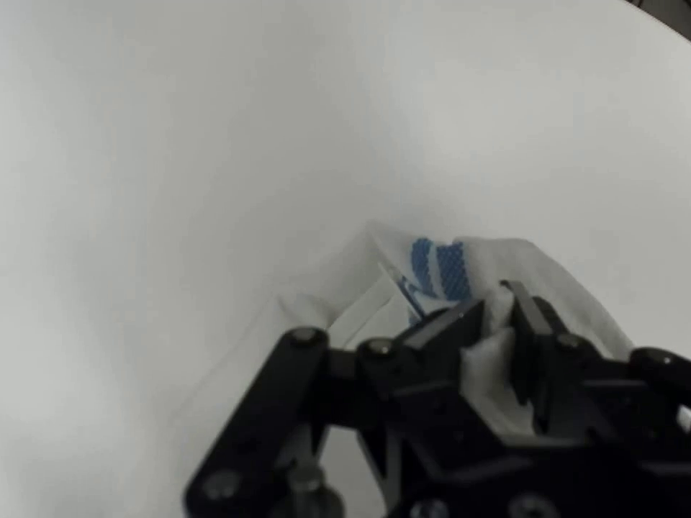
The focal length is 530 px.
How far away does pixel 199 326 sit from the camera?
0.872 feet

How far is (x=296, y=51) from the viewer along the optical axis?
270 millimetres

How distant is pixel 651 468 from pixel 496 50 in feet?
0.843

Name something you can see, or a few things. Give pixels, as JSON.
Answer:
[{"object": "towel", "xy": [504, 258]}]

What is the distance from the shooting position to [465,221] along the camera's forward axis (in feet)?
0.935

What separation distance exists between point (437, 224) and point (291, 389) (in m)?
0.190

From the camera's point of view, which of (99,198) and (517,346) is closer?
(517,346)

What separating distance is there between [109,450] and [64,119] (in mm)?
156

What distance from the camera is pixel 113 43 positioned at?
0.257 m

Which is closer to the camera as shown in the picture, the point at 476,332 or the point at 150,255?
the point at 476,332

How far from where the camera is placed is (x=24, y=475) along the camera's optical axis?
10.14 inches

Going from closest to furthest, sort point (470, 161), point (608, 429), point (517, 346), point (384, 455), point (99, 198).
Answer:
point (608, 429) → point (384, 455) → point (517, 346) → point (99, 198) → point (470, 161)

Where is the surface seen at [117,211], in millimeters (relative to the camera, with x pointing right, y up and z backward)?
(-106, 22, -258)

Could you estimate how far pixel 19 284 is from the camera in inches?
9.99

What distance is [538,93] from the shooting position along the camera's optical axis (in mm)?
289

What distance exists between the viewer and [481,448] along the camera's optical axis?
87 millimetres

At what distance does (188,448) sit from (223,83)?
180 millimetres

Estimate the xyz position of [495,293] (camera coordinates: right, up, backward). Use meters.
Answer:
(0.047, -0.011, -0.160)
